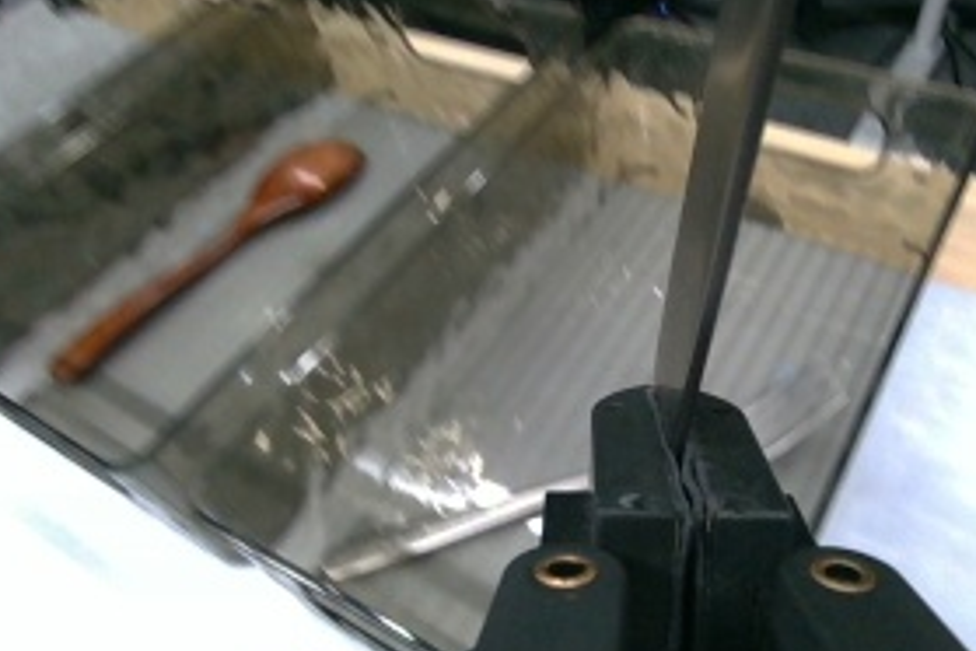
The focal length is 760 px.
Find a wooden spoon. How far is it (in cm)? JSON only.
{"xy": [218, 257], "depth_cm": 36.5}
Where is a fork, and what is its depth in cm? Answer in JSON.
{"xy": [456, 537], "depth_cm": 27.2}
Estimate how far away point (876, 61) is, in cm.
149.5
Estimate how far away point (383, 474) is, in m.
0.287
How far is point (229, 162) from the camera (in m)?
0.401
